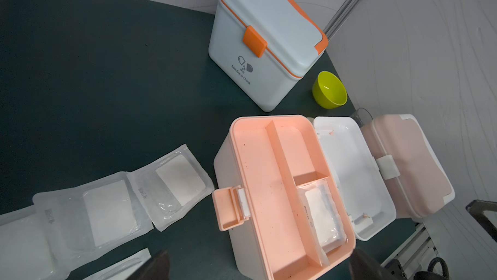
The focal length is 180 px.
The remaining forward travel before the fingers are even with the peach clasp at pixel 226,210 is 11 centimetres.
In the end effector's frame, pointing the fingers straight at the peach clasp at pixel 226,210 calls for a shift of 4 centimetres left and 7 centimetres down.
